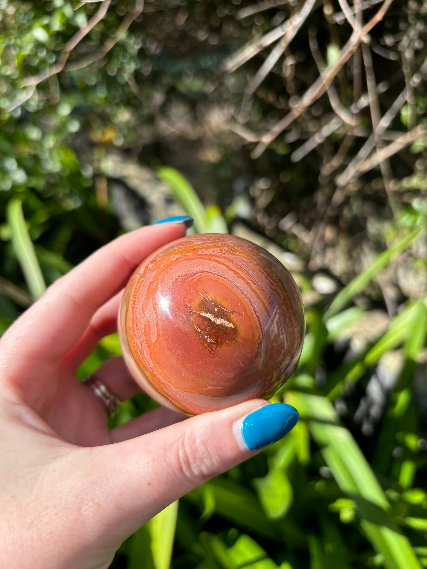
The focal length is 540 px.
- i need the depth for the orange sphere located at (210, 322)
Use a full sentence.
- The z-distance from the camera to the orange sphere located at (210, 322) is 15.4 centimeters.
- Identify the one closer to the camera: the silver ring located at (102, 393) or the surface at (178, 371). Use a full sentence.
- Of the two, the silver ring located at (102, 393) and the surface at (178, 371), the one nearest the camera is the surface at (178, 371).
- From where the camera sits, does the surface at (268, 427) lie nearer than the surface at (29, 49)?
- yes
- What is the depth value of the surface at (212, 246)? Use a full sentence.
- The distance from the camera to the surface at (212, 246) is 16.4 centimeters.
